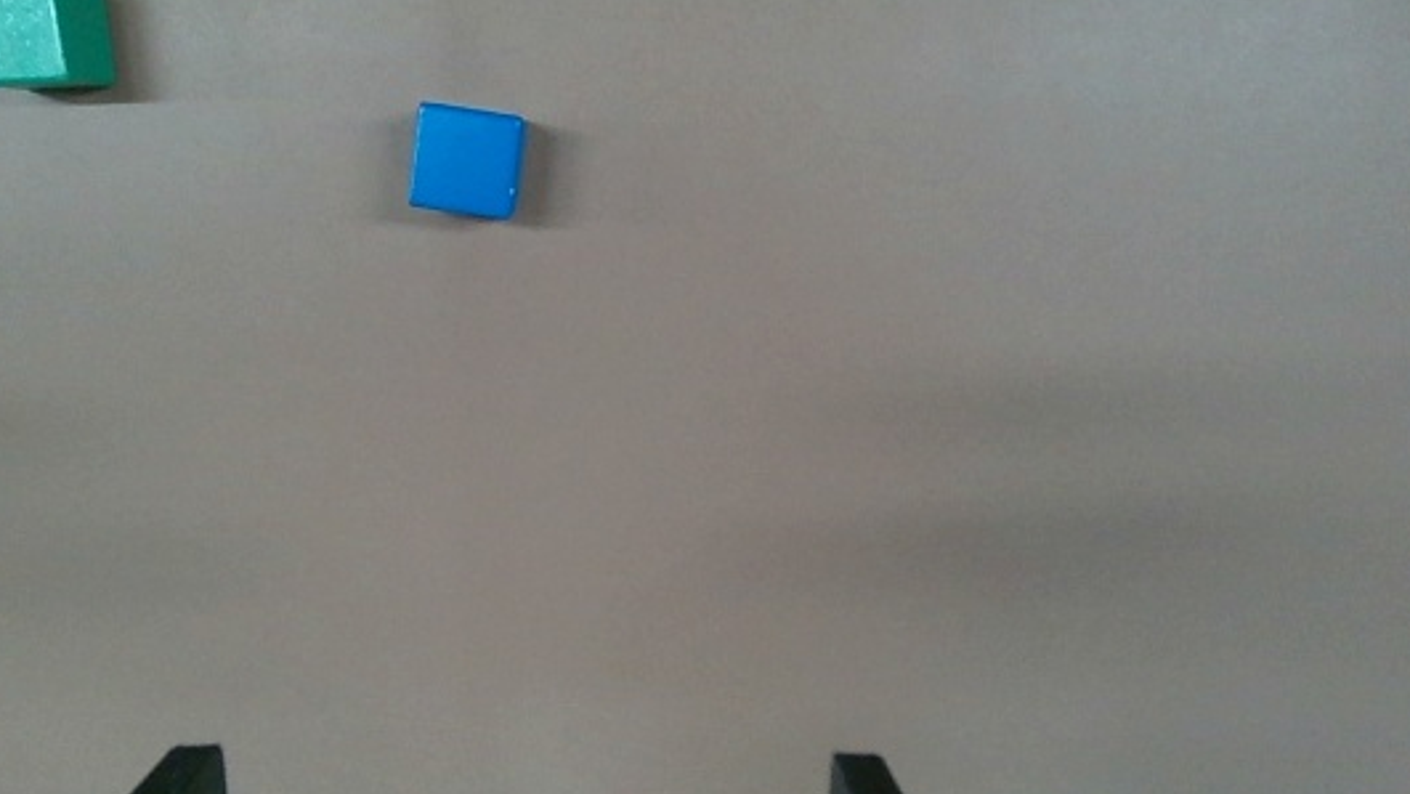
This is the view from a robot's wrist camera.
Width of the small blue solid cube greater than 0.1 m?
no

